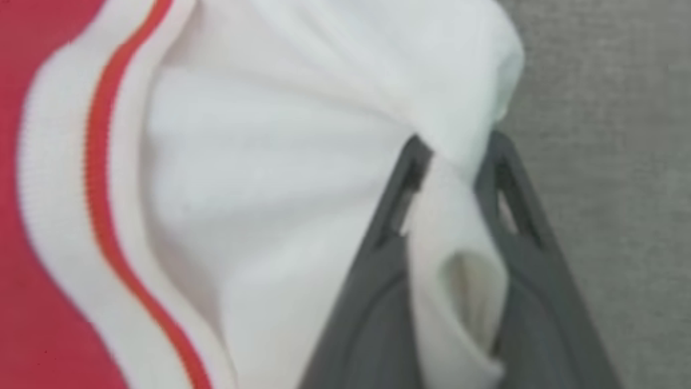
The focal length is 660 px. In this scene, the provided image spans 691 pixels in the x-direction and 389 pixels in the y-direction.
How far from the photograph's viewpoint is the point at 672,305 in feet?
0.542

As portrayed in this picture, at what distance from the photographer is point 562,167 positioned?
170 millimetres

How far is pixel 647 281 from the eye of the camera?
16.6 cm

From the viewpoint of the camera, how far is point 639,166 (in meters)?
0.167

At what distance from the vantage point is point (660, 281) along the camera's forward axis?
0.166 m

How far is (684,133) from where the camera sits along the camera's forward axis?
166mm
